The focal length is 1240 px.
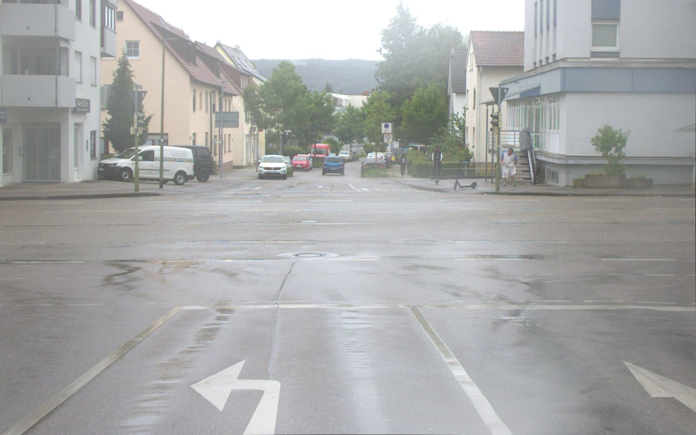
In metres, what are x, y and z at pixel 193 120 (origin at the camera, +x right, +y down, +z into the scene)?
(-9.64, -5.80, 78.52)

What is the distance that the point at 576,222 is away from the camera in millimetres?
32009

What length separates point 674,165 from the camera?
49781 millimetres

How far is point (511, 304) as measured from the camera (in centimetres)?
1579

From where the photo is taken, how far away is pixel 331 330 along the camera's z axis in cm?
1309

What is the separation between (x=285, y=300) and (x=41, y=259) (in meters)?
10.1

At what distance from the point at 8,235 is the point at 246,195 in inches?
506

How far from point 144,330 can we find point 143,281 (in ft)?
23.5

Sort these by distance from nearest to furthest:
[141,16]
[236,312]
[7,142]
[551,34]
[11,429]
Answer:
[11,429]
[236,312]
[7,142]
[551,34]
[141,16]

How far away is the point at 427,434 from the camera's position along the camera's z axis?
7.62m

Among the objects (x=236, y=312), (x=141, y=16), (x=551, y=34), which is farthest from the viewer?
(x=141, y=16)

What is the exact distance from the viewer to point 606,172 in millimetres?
46269

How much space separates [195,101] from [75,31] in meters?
29.1

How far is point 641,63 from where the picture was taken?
4918 cm

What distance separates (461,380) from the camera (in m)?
9.72

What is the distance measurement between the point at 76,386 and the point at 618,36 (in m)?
42.9

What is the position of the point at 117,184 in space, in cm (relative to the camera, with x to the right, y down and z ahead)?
(-900, -112, 4907)

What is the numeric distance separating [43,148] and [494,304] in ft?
130

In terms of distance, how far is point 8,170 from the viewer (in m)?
47.7

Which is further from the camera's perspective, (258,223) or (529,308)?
(258,223)

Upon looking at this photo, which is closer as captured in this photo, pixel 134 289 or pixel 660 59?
pixel 134 289

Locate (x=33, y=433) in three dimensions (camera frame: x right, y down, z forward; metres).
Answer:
(-1.94, 1.36, 7.71)

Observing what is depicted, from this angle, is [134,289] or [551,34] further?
[551,34]
